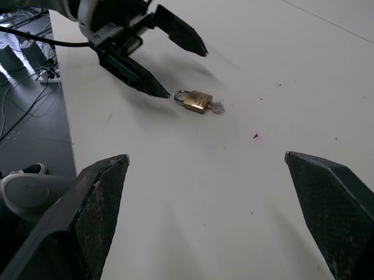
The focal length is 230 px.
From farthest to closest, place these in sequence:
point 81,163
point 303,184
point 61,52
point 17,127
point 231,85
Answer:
point 17,127, point 61,52, point 231,85, point 81,163, point 303,184

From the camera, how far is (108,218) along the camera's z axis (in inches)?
3.01

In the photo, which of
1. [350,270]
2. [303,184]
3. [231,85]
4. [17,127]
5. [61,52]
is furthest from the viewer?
[17,127]

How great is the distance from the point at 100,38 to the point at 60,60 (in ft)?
0.481

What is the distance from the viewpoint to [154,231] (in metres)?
0.167

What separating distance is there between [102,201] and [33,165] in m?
1.121

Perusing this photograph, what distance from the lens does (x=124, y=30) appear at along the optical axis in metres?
0.225

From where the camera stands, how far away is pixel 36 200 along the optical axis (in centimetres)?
33.9

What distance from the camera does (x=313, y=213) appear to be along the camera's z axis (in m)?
0.081

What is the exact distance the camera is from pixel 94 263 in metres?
0.066

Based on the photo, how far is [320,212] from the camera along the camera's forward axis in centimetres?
7.6

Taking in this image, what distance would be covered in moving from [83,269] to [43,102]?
1.458m

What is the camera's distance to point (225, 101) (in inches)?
9.69

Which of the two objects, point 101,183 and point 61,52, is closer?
point 101,183

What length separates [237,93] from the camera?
0.253 m

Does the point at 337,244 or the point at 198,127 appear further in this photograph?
the point at 198,127

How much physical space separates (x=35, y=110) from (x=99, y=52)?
1273 millimetres

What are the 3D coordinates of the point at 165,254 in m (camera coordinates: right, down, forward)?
(-0.013, 0.078, 0.156)

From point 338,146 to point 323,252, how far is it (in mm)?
153

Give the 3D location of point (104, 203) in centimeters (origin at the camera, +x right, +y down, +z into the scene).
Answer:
(-2.6, 2.0, 7.4)

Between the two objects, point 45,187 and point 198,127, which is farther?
point 45,187

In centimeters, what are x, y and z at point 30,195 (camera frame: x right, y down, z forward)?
(-23.0, 8.2, 34.1)

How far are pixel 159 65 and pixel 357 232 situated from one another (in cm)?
27.3
